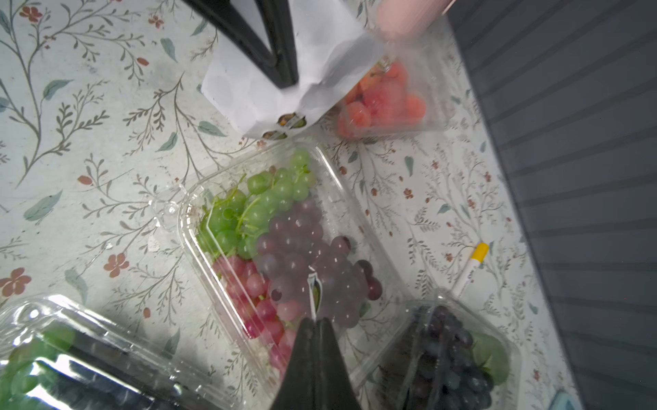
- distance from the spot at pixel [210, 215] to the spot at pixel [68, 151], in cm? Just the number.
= 14.3
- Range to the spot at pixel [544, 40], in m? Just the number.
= 0.402
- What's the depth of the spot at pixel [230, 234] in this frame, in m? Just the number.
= 0.205
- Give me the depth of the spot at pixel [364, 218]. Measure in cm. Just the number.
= 31.0
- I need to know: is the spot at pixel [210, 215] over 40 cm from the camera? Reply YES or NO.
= NO
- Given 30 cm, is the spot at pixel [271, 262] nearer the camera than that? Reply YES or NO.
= YES
